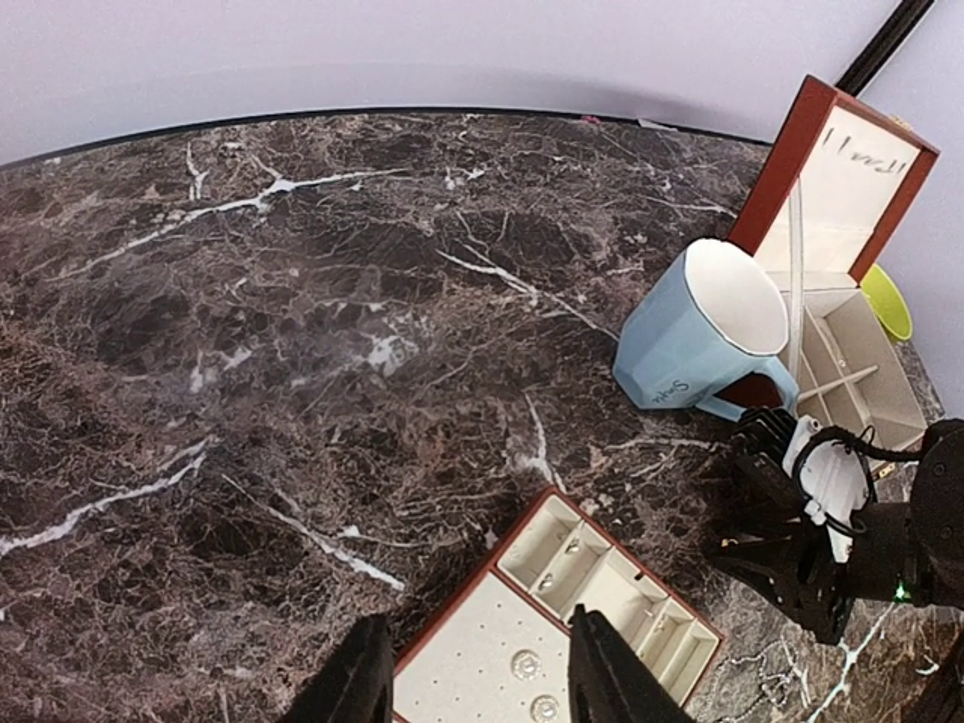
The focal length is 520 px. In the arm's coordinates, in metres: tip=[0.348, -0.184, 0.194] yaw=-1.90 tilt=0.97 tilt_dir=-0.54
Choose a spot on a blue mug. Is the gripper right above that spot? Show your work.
Blue mug: at (708, 327)
Spot straight below the gripper: (379, 632)
Offset right in the picture: about 0.151 m
Offset up in the picture: about 0.143 m
Picture right, in the arm's axes = (cos(yaw), sin(yaw)) = (cos(-1.90), sin(-1.90)) = (-0.323, -0.946)
Picture up, in the arm's axes = (-sin(yaw), cos(yaw)) = (0.946, -0.323)
Move = offset right * picture right + offset up * picture up = 0.151 * (-0.323, -0.946) + 0.143 * (0.946, -0.323) = (0.087, -0.189) m
New position = tip + move = (0.348, -0.184) + (0.087, -0.189) = (0.435, -0.373) m
Distance to move = sqrt(0.087^2 + (-0.189)^2) = 0.208 m
Lined up (within 0.02 m)? 0.208 >= 0.02, so no
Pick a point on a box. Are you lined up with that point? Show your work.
Box: at (859, 164)
Spot straight below the gripper: (379, 632)
Offset right in the picture: about 0.327 m
Offset up in the picture: about 0.293 m
Picture right, in the arm's axes = (cos(yaw), sin(yaw)) = (cos(-1.90), sin(-1.90)) = (-0.323, -0.946)
Picture up, in the arm's axes = (-sin(yaw), cos(yaw)) = (0.946, -0.323)
Move = offset right * picture right + offset up * picture up = 0.327 * (-0.323, -0.946) + 0.293 * (0.946, -0.323) = (0.172, -0.404) m
New position = tip + move = (0.348, -0.184) + (0.172, -0.404) = (0.520, -0.588) m
Distance to move = sqrt(0.172^2 + (-0.404)^2) = 0.439 m
Lined up (within 0.02 m)? 0.439 >= 0.02, so no
